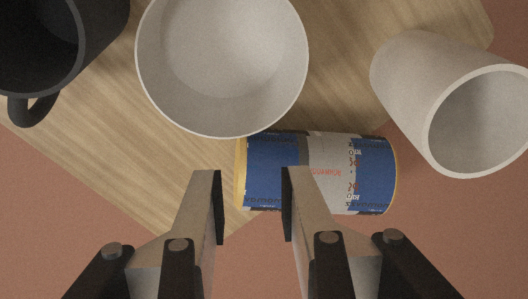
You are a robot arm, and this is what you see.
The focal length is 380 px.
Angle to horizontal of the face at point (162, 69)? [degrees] 83
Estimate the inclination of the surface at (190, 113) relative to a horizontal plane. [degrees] 87
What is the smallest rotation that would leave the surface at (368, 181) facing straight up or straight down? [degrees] 22
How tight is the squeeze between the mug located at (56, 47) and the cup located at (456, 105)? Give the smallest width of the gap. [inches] 7.1
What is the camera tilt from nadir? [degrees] 30
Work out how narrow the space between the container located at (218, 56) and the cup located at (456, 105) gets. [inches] 2.4
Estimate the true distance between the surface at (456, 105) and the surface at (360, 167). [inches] 3.4
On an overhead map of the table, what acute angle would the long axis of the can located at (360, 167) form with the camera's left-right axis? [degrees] 7
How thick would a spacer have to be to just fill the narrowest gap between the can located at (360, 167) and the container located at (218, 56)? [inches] 0.4
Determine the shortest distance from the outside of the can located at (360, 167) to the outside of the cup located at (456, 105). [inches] 0.7
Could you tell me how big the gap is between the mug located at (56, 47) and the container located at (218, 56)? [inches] 0.6
